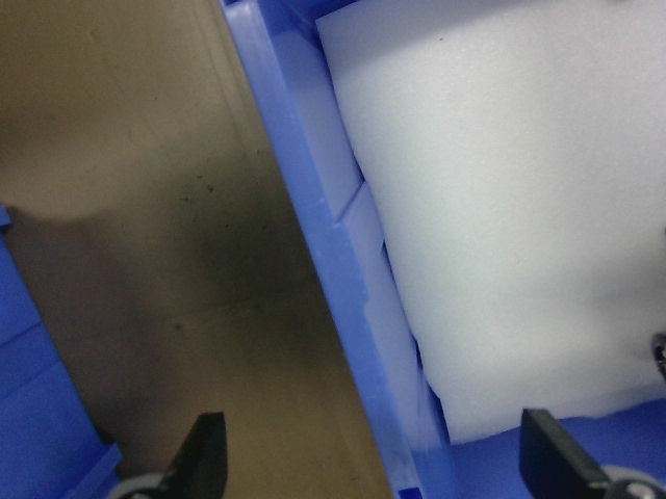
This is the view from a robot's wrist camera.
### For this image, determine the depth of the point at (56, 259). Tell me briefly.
About 0.331 meters from the camera.

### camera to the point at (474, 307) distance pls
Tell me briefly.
Maybe 0.272 meters.

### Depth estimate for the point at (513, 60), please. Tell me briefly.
0.238 meters from the camera.

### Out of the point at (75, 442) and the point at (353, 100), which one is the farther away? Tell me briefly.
The point at (75, 442).

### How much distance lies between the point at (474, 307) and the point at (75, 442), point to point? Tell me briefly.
It comes to 0.291 meters.

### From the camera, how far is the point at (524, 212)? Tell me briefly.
It's about 0.256 meters away.

